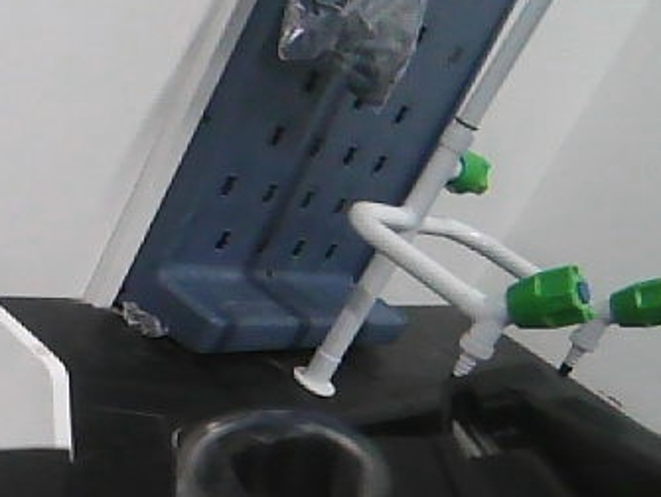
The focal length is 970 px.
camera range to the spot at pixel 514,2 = 106.9 centimetres
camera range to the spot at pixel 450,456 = 10.3 centimetres
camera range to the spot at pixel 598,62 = 136.0 centimetres
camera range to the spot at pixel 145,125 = 83.4 centimetres
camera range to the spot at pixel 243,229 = 92.5 centimetres
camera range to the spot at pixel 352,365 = 106.3 centimetres
